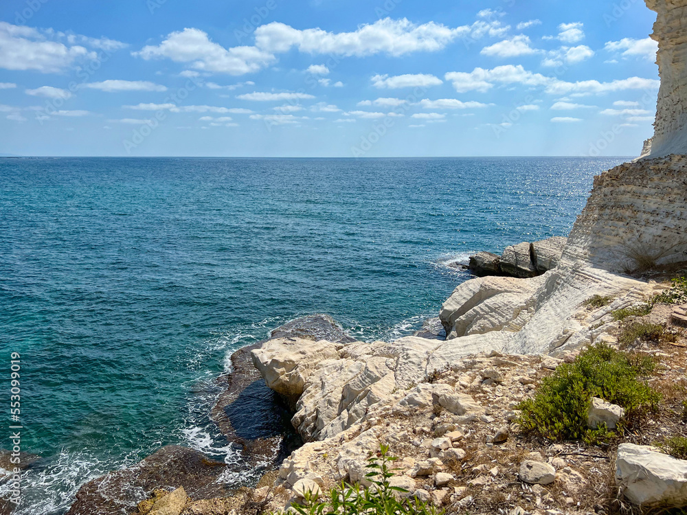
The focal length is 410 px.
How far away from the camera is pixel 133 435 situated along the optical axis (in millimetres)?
16594

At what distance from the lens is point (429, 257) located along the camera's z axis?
131 ft

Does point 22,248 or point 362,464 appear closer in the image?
point 362,464

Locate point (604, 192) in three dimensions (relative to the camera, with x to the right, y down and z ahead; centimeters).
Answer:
(1032, -257, 1625)

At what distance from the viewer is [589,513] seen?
4.84m

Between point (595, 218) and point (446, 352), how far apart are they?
8326mm

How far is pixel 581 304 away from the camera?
1234 cm

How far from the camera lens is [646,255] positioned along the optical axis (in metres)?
13.6

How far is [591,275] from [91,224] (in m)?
56.0

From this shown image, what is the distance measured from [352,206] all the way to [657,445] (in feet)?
216

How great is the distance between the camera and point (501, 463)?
237 inches

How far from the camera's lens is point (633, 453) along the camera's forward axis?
190 inches

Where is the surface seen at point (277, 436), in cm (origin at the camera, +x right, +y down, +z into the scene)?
(-268, 724, 1661)

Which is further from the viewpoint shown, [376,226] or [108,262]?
[376,226]

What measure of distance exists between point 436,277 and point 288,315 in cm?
1381

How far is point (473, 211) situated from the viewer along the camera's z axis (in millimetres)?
65688

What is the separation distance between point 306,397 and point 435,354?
592cm

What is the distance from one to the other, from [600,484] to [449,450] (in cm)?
208

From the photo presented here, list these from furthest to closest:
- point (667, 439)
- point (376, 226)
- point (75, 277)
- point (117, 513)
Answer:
point (376, 226) → point (75, 277) → point (117, 513) → point (667, 439)

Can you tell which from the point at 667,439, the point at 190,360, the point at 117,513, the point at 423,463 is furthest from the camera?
the point at 190,360

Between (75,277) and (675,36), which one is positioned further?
(75,277)

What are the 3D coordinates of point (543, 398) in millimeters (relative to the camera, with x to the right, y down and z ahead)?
(3345, 2367, 6883)

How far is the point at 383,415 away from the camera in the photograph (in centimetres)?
859
